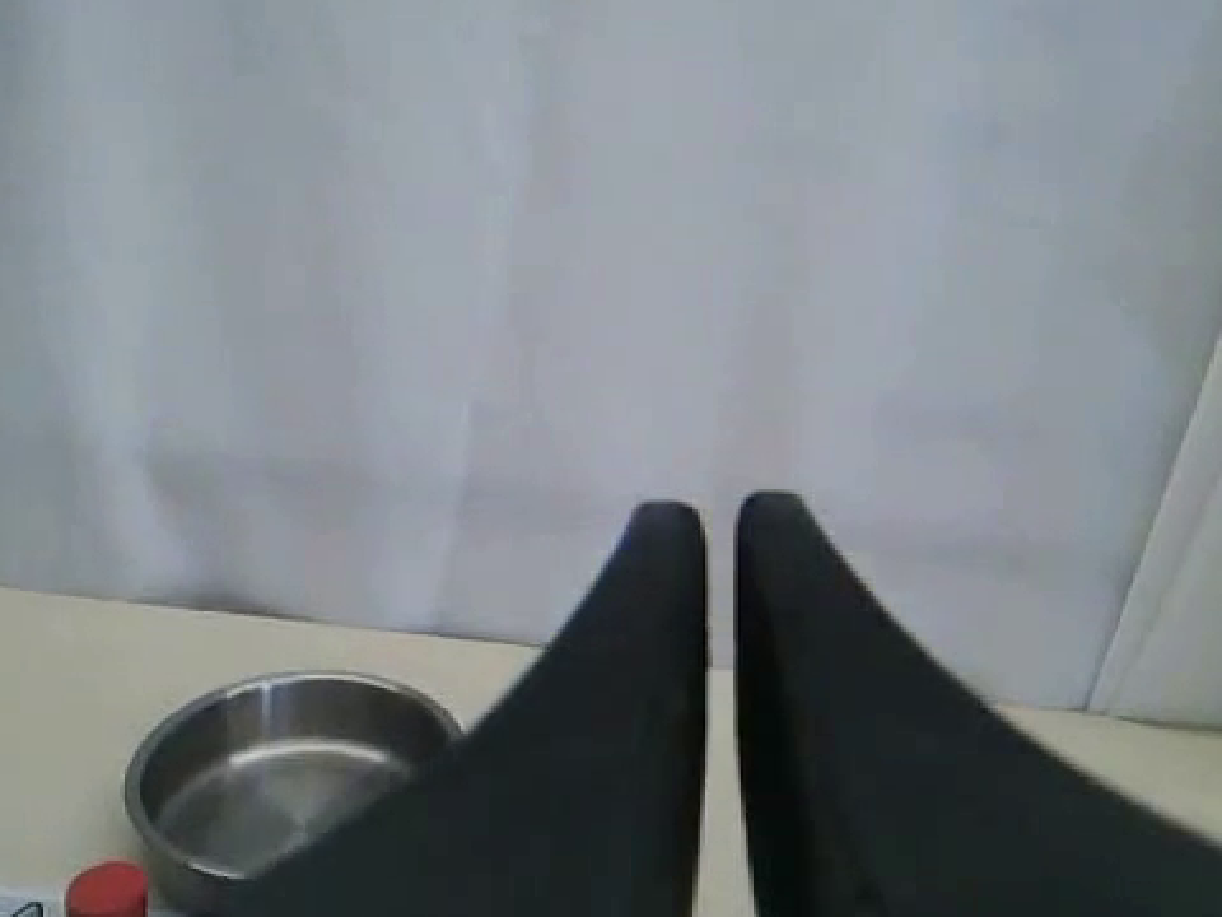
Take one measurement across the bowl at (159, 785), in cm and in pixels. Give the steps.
True size ≈ 17.5 cm
Edge pixels: (141, 840), (397, 683)
Size in pixels = √((397 − 141)² + (840 − 683)²) = 300 px
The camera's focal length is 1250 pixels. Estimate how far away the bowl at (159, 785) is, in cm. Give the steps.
Distance = focal length × true size / size in pixels = 1250 × 17.5 / 300 = 72.9 cm
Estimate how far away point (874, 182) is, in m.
0.803
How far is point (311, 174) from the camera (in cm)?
82.2
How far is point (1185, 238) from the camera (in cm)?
80.3
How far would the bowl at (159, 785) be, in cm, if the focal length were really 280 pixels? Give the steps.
Distance = focal length × true size / size in pixels = 280 × 17.5 / 300 = 16.3 cm
